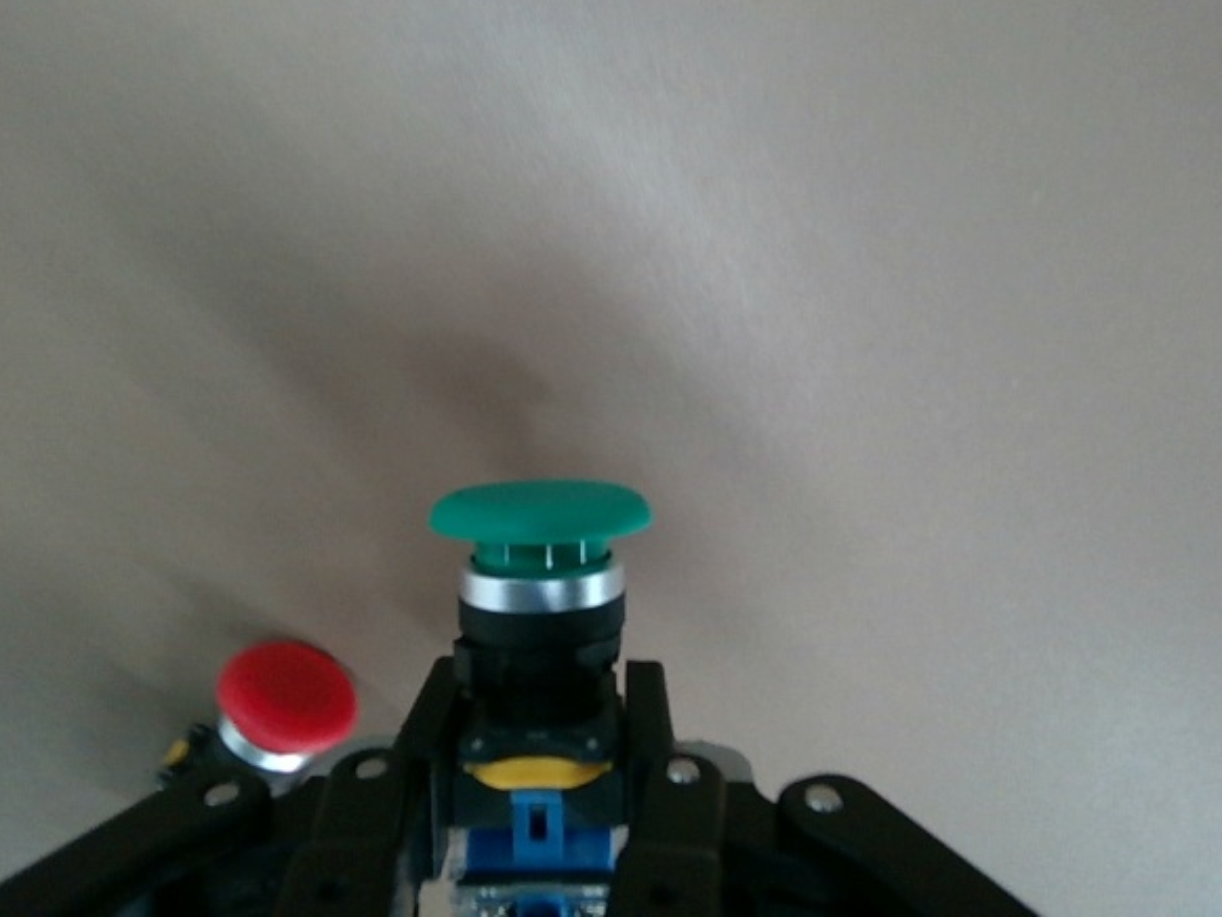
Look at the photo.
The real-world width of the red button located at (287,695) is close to 0.036 m.
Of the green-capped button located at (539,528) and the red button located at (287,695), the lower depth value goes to the green-capped button.
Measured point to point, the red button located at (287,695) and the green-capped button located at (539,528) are 0.135 m apart.
